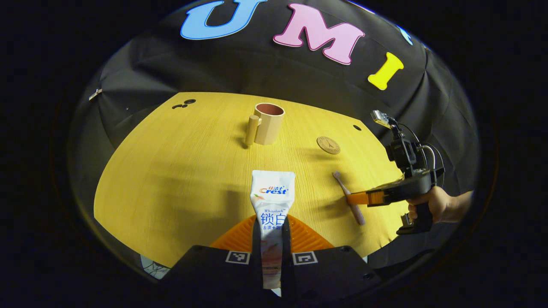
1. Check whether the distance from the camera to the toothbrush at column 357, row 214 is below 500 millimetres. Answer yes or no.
Yes
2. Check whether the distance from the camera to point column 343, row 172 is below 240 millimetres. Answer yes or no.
No
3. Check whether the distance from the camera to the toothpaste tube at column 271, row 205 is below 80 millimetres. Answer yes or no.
No
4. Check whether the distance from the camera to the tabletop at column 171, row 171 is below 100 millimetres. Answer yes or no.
No
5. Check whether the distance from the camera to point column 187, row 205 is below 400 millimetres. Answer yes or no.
Yes
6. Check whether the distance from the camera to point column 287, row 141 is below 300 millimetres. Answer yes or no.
No
